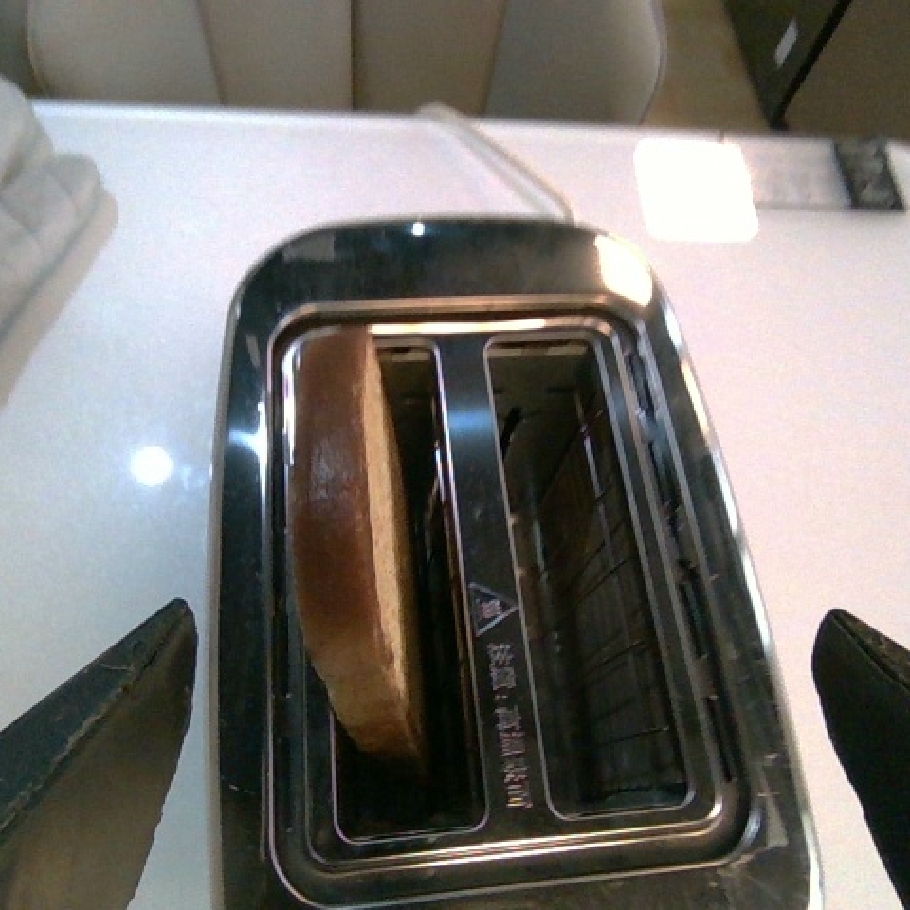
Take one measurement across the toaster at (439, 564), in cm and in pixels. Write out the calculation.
True size ≈ 15.1 cm
Endpoints: (220, 564), (749, 564)
Size in the image = 749 - 220 = 529 px
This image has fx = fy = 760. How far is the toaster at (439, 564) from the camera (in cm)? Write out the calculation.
Distance = focal length · true size / size in the image = 760 · 15.1 / 529 = 21.7 cm
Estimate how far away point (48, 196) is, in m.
0.466
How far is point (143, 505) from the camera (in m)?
0.413
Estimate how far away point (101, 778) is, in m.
0.076
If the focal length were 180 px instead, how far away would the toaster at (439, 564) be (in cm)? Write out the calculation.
Distance = focal length · true size / size in the image = 180 · 15.1 / 529 = 5.1 cm
